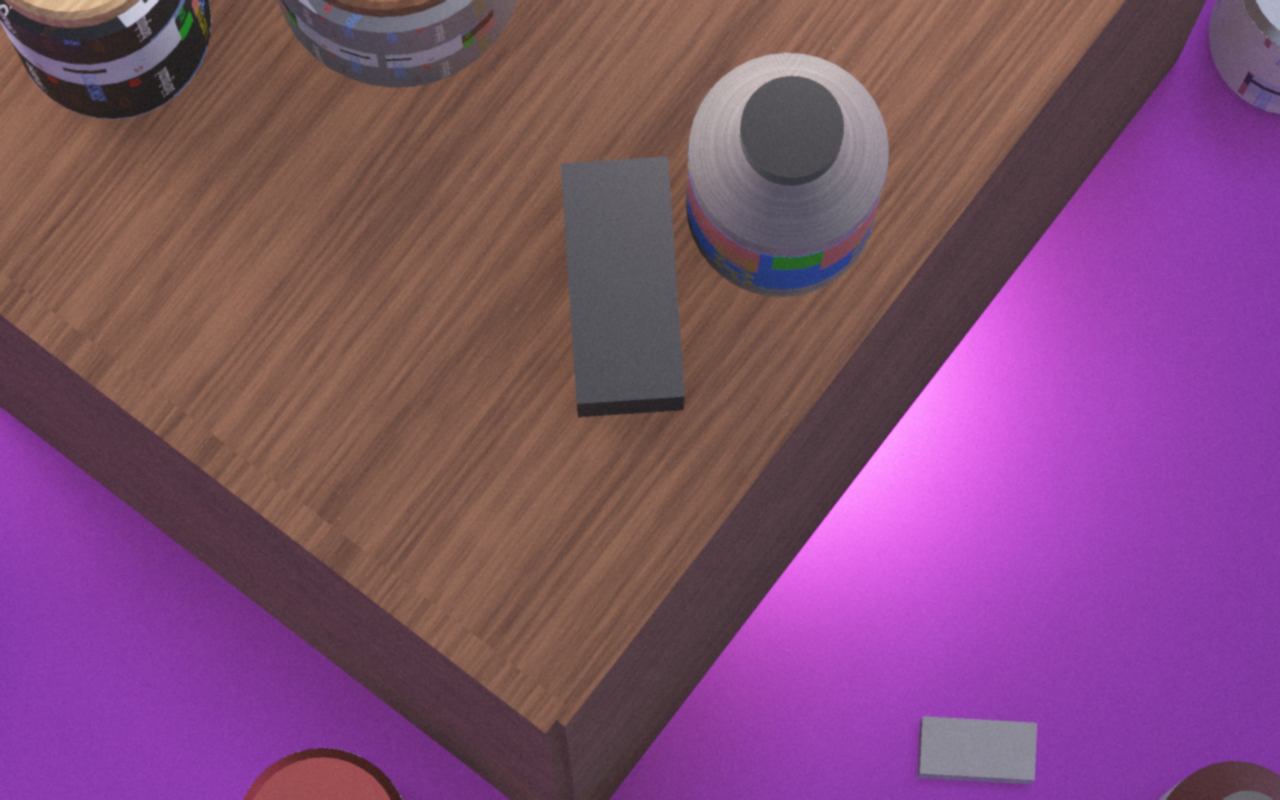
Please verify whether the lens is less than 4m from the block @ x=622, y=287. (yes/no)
Yes
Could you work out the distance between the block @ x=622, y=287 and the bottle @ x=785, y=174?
0.11m
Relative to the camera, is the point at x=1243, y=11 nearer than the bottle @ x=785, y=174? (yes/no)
No
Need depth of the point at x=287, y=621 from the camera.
2.23m
